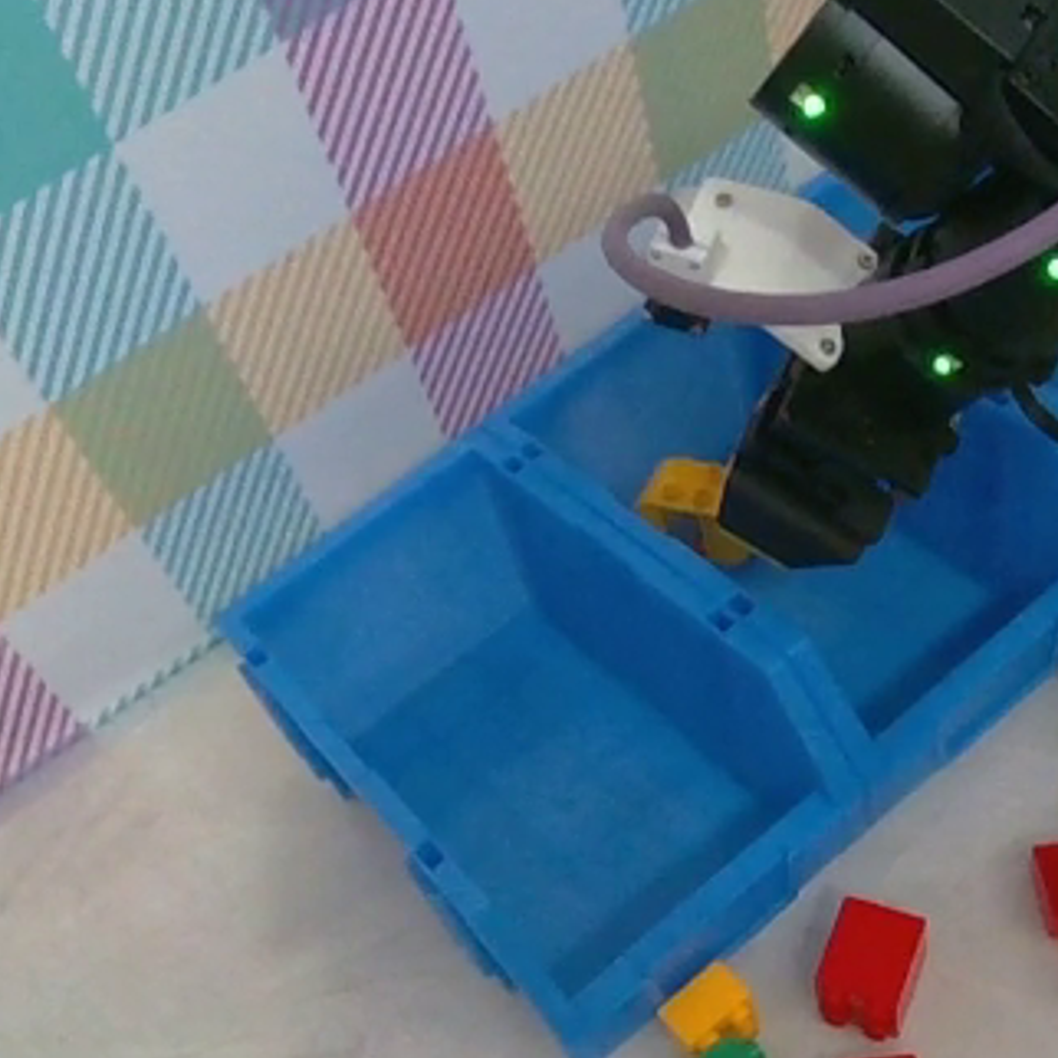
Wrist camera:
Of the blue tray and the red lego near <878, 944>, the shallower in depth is the red lego.
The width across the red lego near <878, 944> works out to three centimetres.
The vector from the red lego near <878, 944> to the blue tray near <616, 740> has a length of seventeen centimetres.
